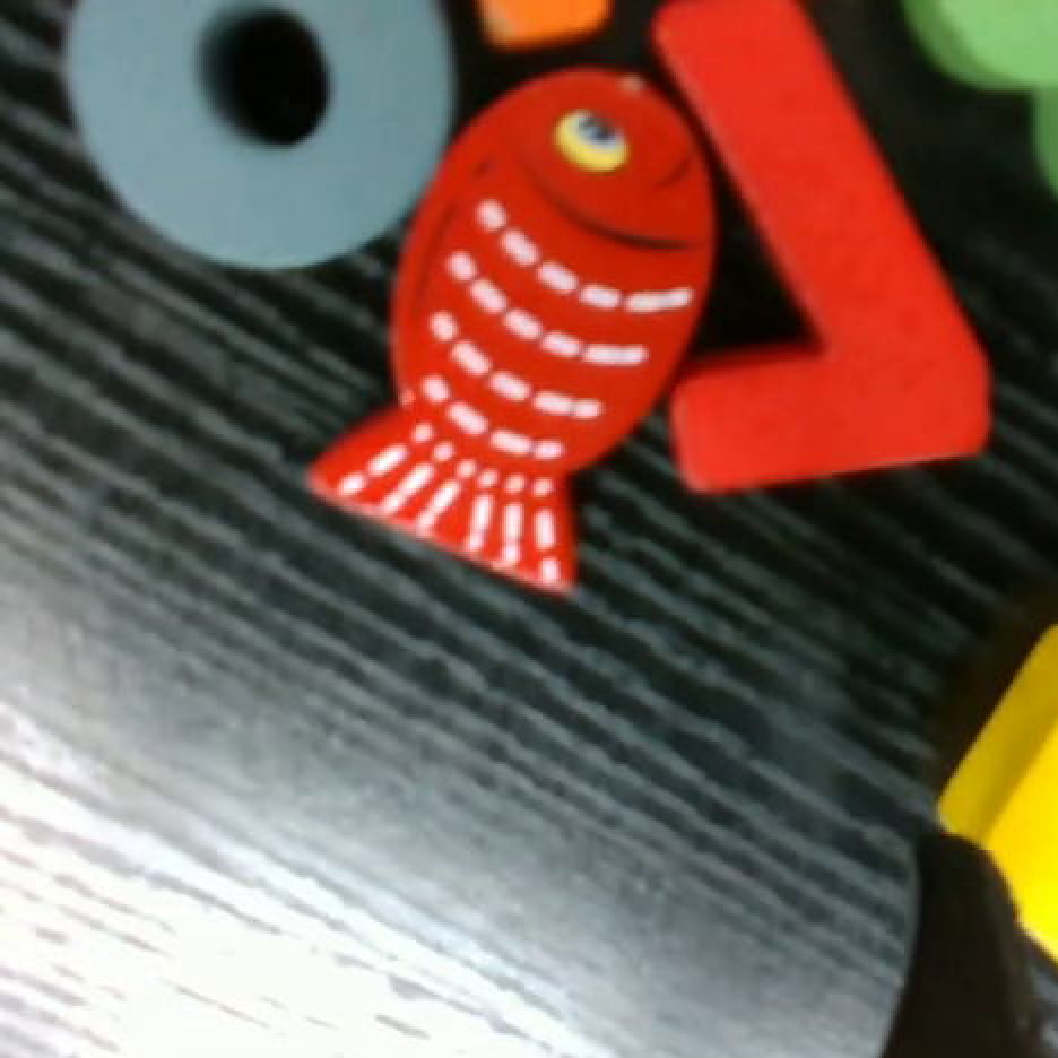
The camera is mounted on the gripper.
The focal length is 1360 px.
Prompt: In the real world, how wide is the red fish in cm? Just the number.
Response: 2

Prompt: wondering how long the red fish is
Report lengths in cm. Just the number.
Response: 4

